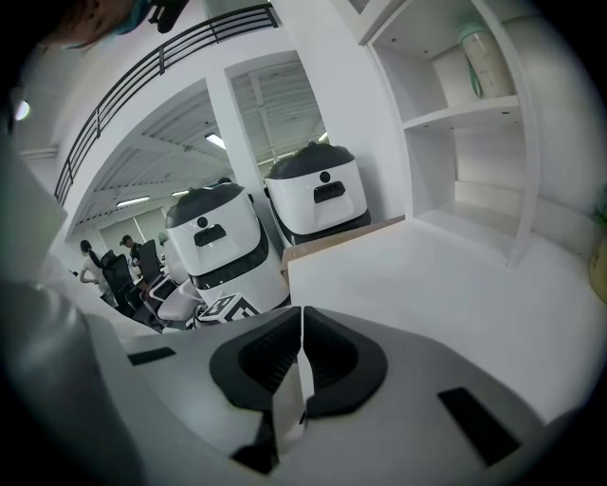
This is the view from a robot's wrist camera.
Is pixel (193, 203) less than 100 centimetres out from the lens? Yes or no? -> Yes
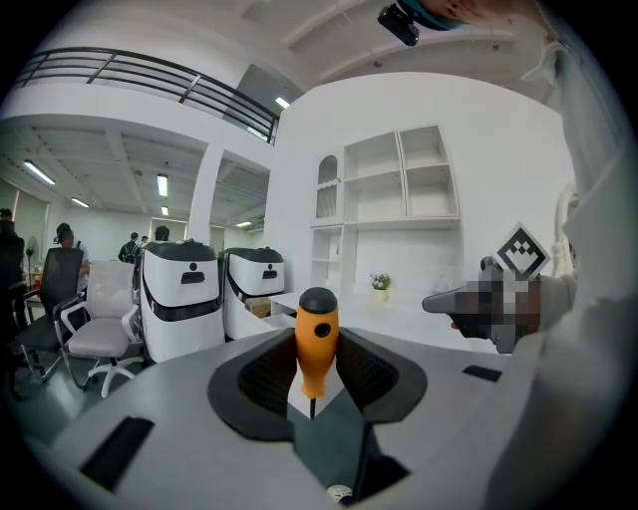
Is the screwdriver seen at (315, 343) less than 16 centimetres out from the lens? Yes or no? -> Yes
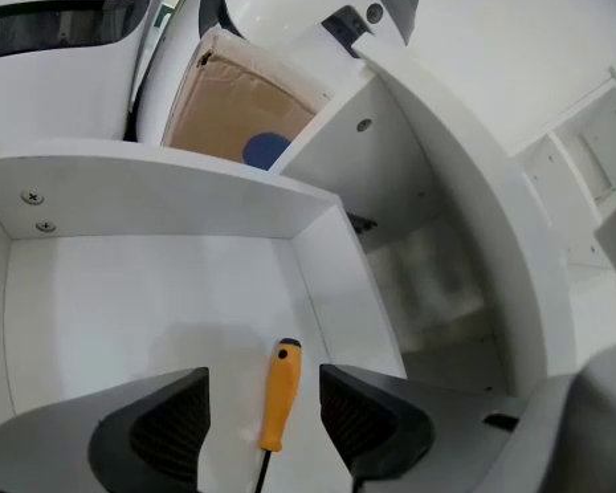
Is the orange-handled screwdriver seen at (278, 394) less than 20 centimetres out from the lens? Yes or no? -> Yes
